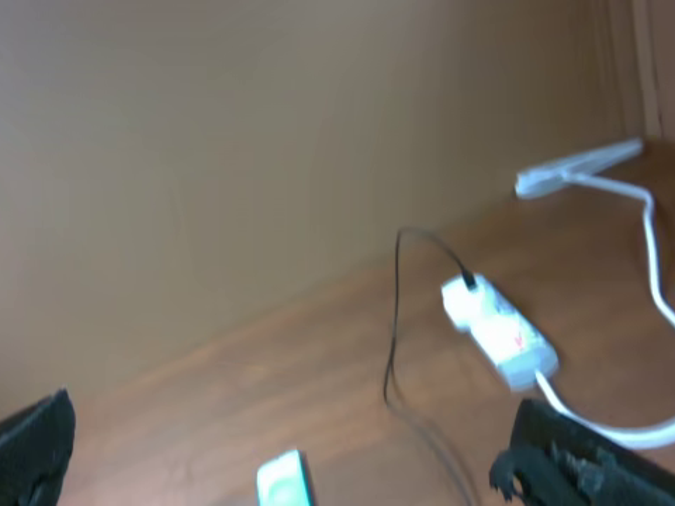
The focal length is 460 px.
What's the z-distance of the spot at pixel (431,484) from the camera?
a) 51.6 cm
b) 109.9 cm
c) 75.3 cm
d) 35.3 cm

a) 51.6 cm

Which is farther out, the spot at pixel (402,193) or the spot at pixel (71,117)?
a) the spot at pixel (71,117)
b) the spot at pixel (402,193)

b) the spot at pixel (402,193)

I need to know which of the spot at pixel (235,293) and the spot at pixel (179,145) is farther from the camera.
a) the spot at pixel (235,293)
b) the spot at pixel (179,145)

a) the spot at pixel (235,293)

